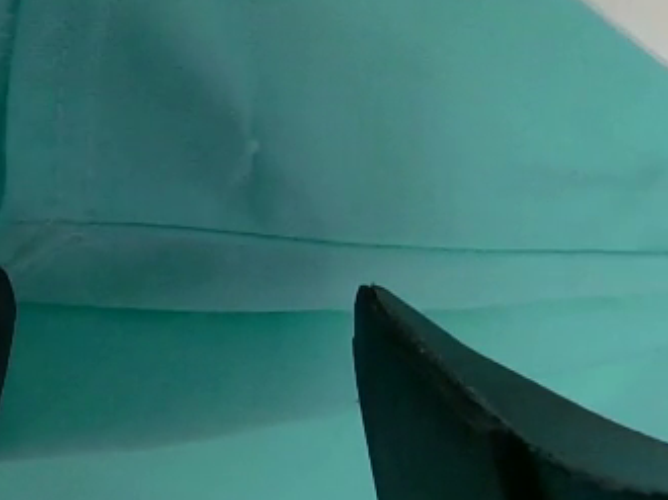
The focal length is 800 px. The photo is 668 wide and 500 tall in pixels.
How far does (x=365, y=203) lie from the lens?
0.192m

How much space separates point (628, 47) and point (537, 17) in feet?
0.116

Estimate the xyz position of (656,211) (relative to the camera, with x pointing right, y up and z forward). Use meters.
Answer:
(0.094, 0.012, 0.249)

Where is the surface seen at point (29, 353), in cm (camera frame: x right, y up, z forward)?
(-6.6, -2.2, 16.4)

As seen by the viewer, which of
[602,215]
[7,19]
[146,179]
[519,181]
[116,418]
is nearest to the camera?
[7,19]

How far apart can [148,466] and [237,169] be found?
8.6 cm

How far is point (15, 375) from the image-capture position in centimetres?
16.5

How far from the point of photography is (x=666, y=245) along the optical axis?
0.844 ft

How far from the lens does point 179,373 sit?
0.619 feet

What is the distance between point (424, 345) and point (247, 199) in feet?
0.234

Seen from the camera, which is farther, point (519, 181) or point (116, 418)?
point (519, 181)

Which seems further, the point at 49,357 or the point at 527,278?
the point at 527,278

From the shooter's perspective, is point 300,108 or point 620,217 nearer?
point 300,108

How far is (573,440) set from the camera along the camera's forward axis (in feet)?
0.274

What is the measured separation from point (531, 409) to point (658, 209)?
6.89 inches

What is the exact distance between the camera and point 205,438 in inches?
8.17

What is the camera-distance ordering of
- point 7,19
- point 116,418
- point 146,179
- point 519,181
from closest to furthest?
point 7,19 → point 146,179 → point 116,418 → point 519,181

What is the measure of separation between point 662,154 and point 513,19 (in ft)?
0.256

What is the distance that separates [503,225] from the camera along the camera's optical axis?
218mm

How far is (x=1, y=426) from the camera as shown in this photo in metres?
0.171

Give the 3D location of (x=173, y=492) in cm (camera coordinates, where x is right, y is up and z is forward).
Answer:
(-4.4, -6.6, 21.6)

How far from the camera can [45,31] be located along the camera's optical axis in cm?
13.4
